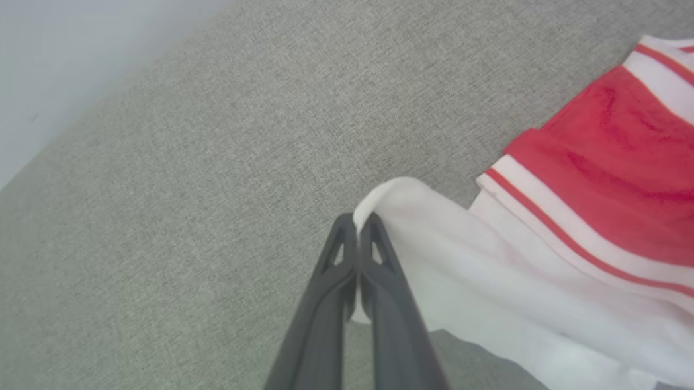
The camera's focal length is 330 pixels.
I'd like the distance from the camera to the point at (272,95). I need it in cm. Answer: approximately 19.0 centimetres
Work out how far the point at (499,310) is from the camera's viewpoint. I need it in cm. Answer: approximately 12.8 centimetres
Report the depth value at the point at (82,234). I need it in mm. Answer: approximately 206 millimetres
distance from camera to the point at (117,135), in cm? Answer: approximately 22.4 centimetres
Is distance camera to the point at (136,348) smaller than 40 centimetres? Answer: yep
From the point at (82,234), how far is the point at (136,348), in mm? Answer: approximately 84 millimetres
